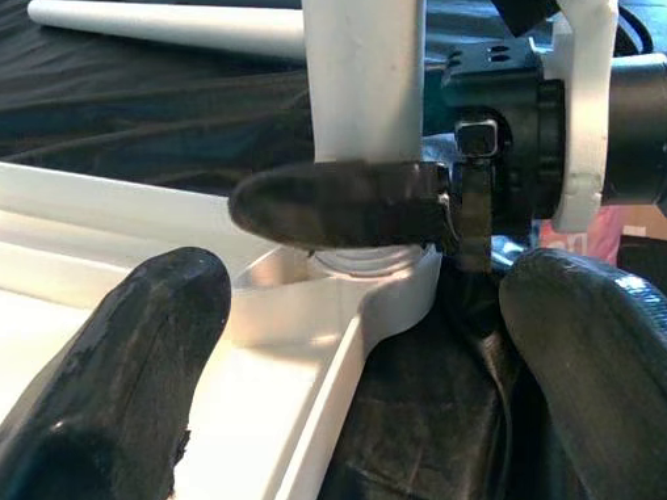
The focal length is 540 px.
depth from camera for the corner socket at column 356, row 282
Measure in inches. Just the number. 7.5
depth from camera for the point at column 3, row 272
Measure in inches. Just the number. 9.1
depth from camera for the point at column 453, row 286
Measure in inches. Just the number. 8.5
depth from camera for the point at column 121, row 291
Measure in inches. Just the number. 3.0
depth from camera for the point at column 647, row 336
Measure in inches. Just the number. 2.6
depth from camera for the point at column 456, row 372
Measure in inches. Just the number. 7.8
